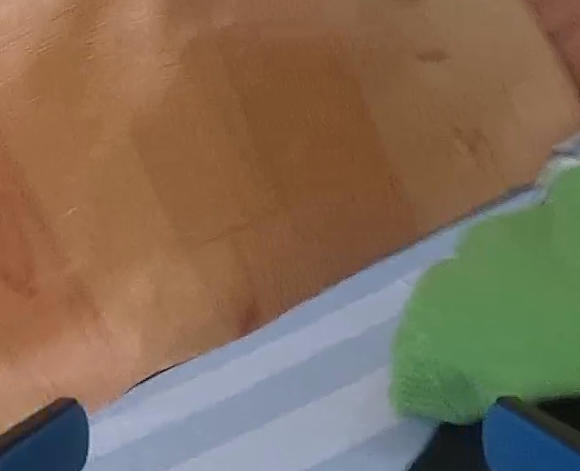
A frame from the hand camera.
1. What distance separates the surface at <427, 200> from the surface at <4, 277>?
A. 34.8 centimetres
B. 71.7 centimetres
A.
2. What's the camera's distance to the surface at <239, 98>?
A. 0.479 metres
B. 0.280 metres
A.
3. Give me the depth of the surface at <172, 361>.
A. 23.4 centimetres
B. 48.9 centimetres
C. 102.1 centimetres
B.
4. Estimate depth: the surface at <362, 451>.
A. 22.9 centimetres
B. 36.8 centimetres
A.
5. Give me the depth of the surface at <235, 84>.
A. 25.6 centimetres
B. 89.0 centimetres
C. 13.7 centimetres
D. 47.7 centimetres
D.
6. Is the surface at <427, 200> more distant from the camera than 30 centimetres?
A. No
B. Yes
B.
